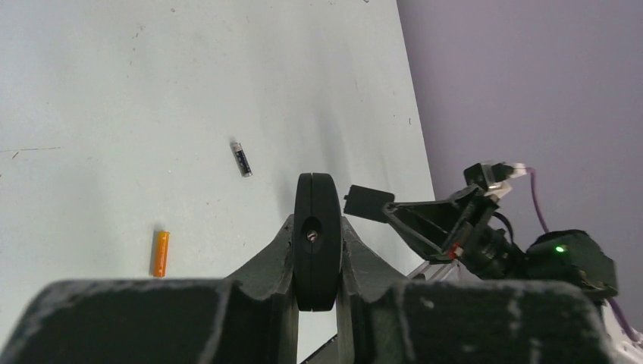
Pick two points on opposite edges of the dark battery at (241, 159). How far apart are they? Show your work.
Physical size ≈ 4.3 cm
Opposite edges: (235, 142), (248, 176)
Apparent size = sqrt((248 - 235)^2 + (176 - 142)^2) = 36 px
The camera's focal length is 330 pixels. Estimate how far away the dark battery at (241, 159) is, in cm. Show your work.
Depth = focal length * physical size / apparent size = 330 * 4.3 / 36 = 39.4 cm
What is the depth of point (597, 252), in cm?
32.9
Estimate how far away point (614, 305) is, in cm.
40.5
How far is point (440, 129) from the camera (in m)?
0.820
